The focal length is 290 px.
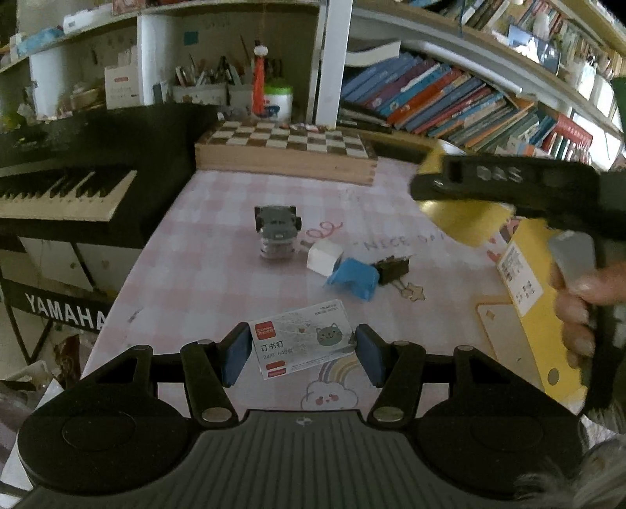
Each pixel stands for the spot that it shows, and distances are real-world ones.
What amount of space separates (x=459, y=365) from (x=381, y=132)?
0.583m

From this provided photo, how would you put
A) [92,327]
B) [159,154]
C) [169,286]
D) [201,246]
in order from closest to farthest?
1. [169,286]
2. [201,246]
3. [159,154]
4. [92,327]

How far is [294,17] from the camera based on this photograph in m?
0.568

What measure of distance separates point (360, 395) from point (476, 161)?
7.06 inches

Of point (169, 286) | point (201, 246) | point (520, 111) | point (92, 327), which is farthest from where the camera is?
point (92, 327)

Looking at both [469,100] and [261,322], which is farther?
[469,100]

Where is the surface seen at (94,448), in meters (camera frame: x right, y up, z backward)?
(-0.044, -0.039, -0.040)

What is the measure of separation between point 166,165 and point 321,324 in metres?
0.355

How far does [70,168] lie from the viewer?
0.386 m

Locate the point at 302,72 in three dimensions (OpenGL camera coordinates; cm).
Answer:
(-0.1, 49.9, -66.4)

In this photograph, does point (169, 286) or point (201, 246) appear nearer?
point (169, 286)

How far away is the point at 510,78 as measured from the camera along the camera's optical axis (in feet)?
1.762

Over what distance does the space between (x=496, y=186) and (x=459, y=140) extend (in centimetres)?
64.4

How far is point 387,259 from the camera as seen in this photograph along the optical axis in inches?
12.08

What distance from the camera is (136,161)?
39.0cm

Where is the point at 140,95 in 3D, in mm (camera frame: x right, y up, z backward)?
(-376, 381, -523)

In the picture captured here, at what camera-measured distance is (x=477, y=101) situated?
0.531 meters

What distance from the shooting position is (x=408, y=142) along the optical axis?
56.4 centimetres

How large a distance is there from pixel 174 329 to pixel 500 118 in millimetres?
803

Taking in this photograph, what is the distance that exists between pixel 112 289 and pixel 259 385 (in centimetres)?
105.6

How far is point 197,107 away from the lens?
1.650 feet

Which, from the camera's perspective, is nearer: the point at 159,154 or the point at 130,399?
the point at 130,399

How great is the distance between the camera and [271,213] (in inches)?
11.29
